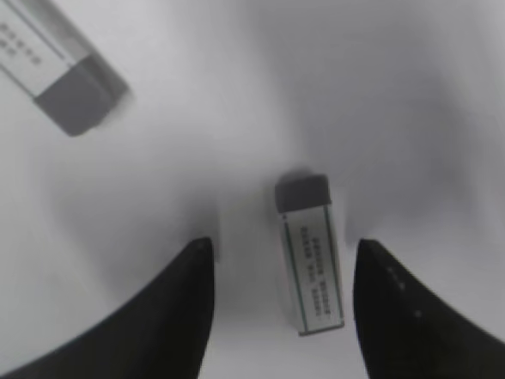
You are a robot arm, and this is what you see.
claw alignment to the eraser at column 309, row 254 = right 8 millimeters; up 1 millimeter
